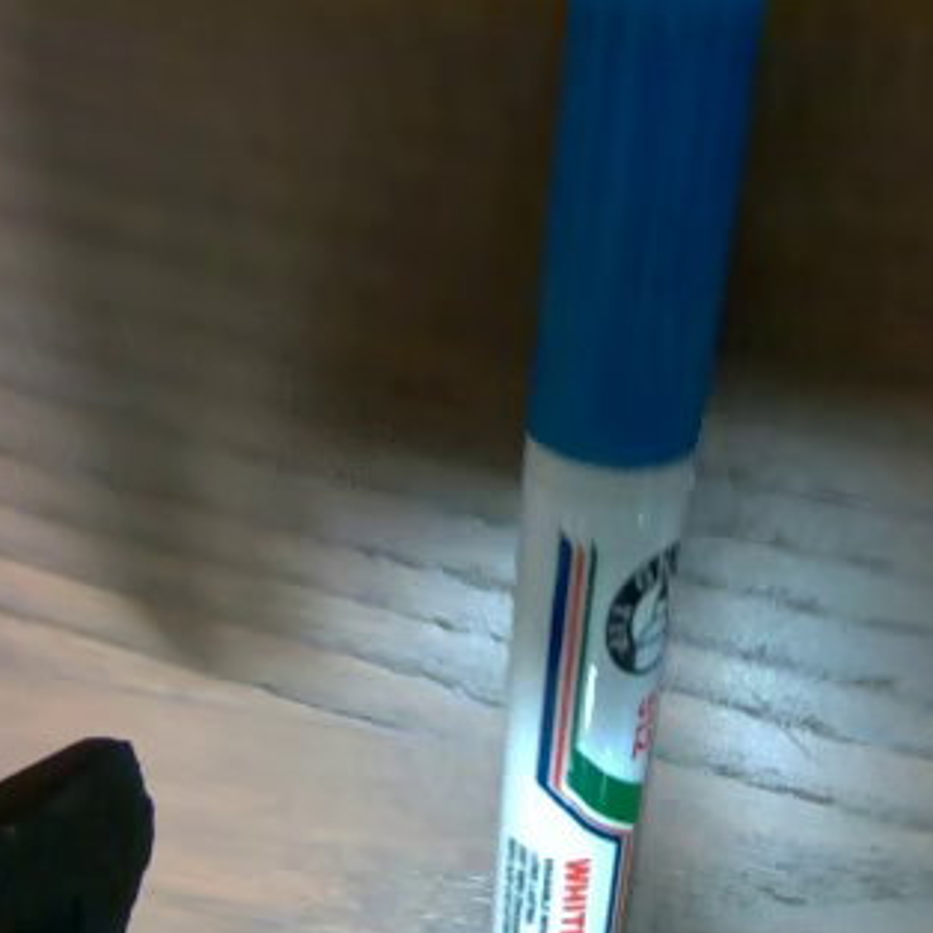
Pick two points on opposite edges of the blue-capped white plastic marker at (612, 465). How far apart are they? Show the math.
Actual size ≈ 1.4 cm
Edges: (526, 458), (691, 473)
Size in pixels = sqrt((691 - 526)^2 + (473 - 458)^2) = 166 px
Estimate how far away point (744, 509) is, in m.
0.097
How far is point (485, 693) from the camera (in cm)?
10.9
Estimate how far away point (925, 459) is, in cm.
9.4
